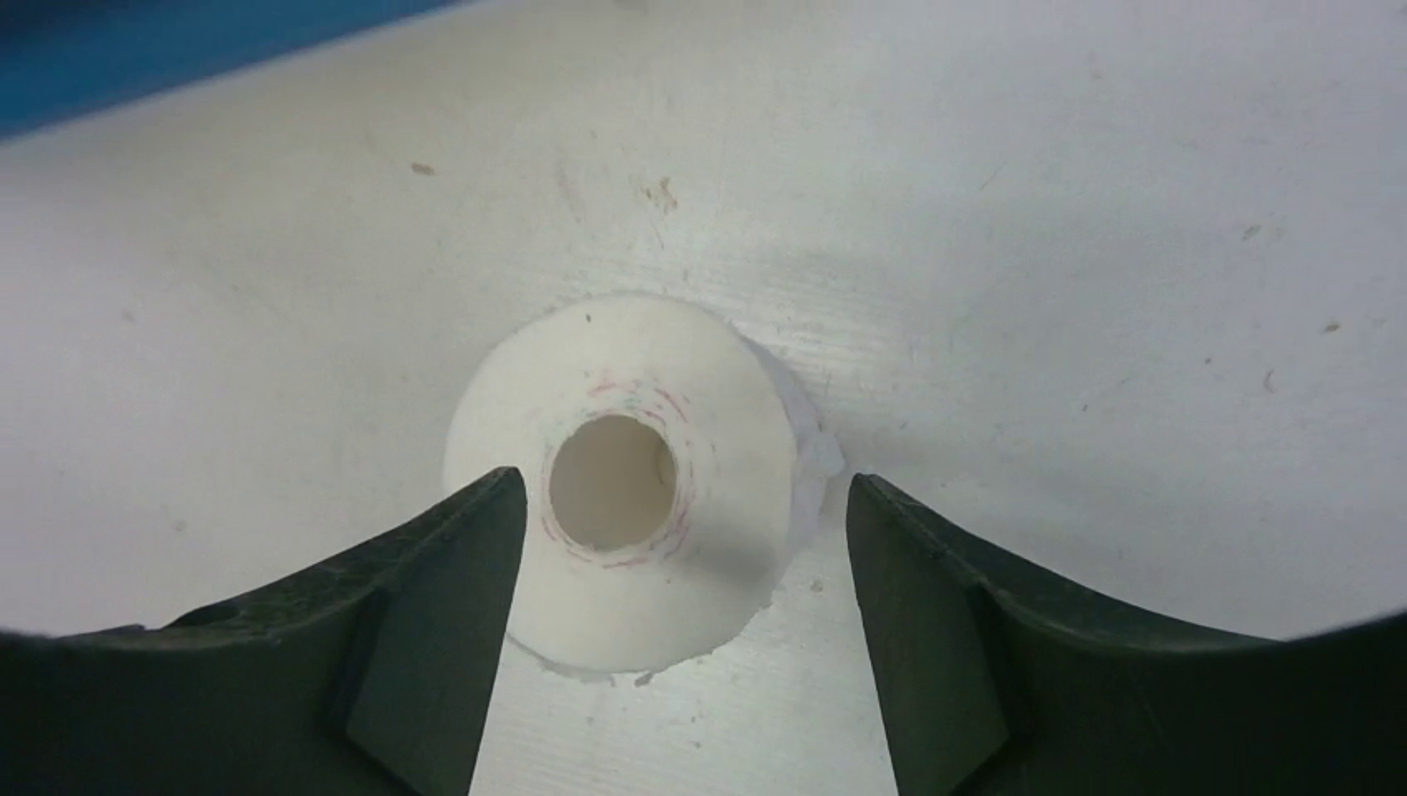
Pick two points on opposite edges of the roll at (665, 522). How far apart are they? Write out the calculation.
Real size ~ 10.7 cm
Edge pixels: (569, 305), (720, 646)
Apparent size = sqrt((720 - 569)**2 + (646 - 305)**2) = 373 px
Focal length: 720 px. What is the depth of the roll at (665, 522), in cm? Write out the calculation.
Depth = focal length * real size / apparent size = 720 * 10.7 / 373 = 20.7 cm
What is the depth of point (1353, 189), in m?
0.268
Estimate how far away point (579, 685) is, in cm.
33.0
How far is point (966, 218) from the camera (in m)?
0.299
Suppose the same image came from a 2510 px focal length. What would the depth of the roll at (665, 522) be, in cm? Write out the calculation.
Depth = focal length * real size / apparent size = 2510 * 10.7 / 373 = 72.0 cm
